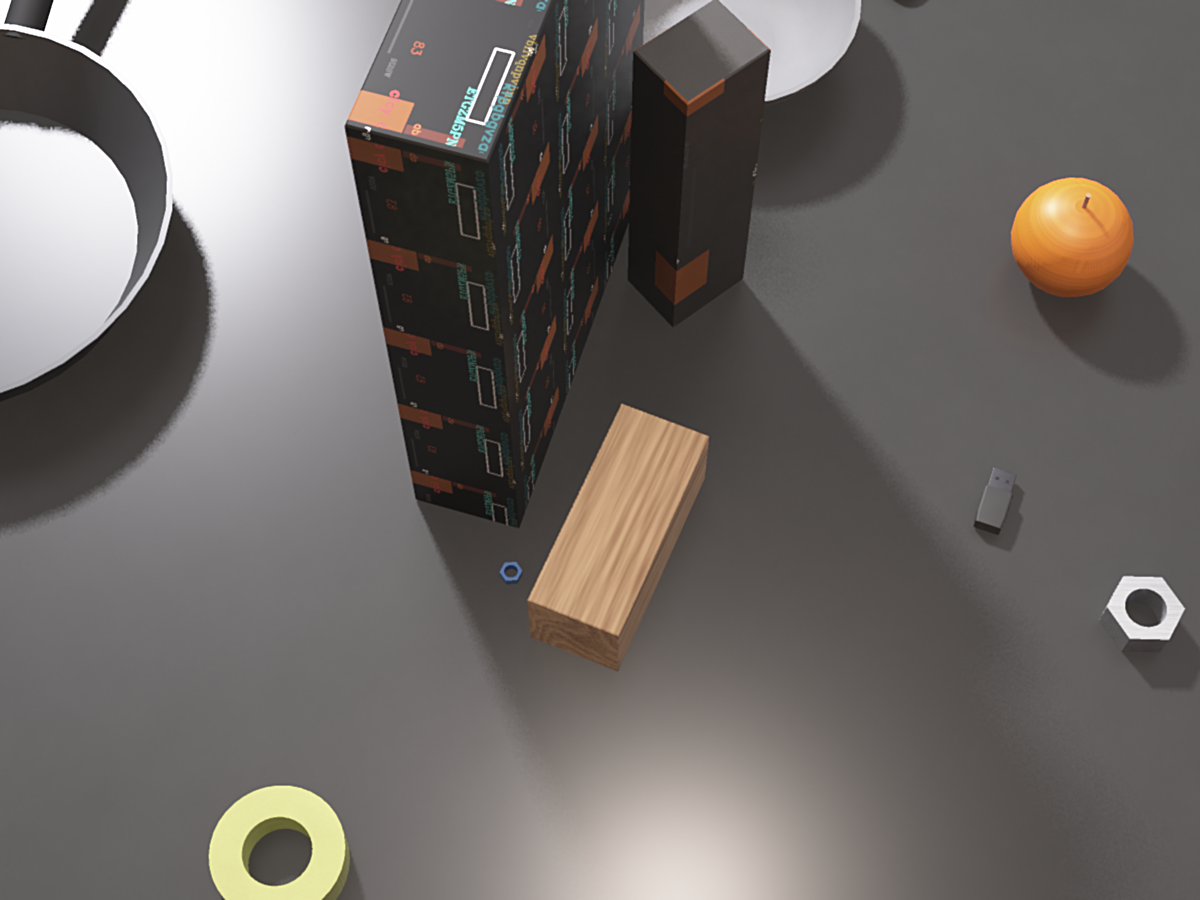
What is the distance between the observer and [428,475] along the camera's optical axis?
0.949 m

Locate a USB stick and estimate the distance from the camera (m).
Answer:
(995,501), 0.970 m

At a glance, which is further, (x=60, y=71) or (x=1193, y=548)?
(x=60, y=71)

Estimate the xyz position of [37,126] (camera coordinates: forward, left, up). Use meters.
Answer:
(1.081, 0.311, 0.179)

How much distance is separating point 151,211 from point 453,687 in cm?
30.7

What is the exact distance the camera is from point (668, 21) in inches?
43.87

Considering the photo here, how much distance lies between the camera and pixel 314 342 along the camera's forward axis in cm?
102.2

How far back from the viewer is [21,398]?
100.7 cm

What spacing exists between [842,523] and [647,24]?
324mm

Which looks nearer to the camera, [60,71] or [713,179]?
[713,179]

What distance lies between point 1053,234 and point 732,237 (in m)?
0.163

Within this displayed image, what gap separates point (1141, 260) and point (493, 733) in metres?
0.431

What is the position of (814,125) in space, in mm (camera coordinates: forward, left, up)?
(1086, -119, 180)

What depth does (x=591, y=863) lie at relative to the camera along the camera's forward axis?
89.5 cm

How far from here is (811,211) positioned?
1.060 meters

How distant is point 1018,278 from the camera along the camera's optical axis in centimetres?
104.0

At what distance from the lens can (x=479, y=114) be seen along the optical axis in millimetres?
706

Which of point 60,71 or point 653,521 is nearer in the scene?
point 653,521
